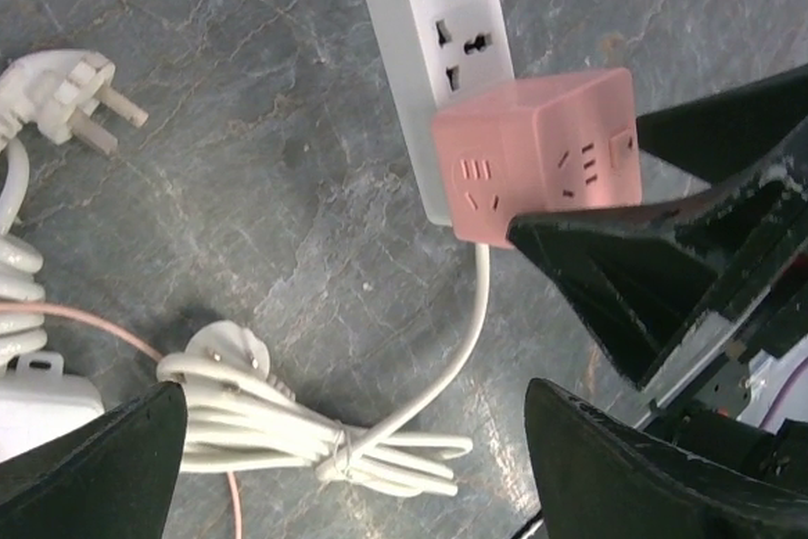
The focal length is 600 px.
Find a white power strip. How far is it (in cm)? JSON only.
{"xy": [438, 22], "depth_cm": 25.5}
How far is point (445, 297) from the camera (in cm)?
33.1
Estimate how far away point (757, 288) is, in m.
0.148
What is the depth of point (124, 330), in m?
0.228
